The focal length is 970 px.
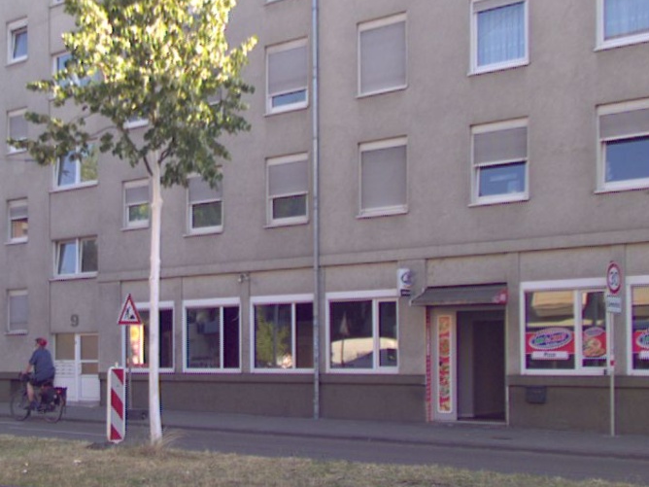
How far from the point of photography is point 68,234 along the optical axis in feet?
90.0

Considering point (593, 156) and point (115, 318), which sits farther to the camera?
point (115, 318)

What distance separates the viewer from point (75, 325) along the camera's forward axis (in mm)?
27019

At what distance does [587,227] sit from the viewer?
66.9 feet

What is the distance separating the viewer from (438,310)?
71.9ft

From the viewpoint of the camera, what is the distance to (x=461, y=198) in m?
21.7

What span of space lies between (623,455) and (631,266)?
452 cm

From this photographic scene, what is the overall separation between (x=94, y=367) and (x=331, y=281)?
9876 millimetres

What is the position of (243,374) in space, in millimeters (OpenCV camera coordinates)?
(-2005, 3144, 23964)

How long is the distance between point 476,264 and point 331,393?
4.34m

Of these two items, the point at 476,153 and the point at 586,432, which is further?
the point at 476,153

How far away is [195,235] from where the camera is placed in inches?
986

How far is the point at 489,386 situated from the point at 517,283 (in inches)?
178

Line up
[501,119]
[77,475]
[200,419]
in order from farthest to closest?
[200,419] → [501,119] → [77,475]

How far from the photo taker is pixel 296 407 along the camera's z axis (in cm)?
2325

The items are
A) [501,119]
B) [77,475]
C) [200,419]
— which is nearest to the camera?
[77,475]

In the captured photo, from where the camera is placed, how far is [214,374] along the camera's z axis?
80.4 feet

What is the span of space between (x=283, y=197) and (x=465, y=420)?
663cm

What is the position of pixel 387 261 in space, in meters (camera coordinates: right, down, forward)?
(1.33, 0.42, 22.34)

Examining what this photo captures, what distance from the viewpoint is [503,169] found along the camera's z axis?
26.5 m

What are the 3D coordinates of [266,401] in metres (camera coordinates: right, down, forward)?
(-1.42, 3.74, 23.66)

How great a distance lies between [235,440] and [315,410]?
448cm

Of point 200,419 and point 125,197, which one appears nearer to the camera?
point 200,419
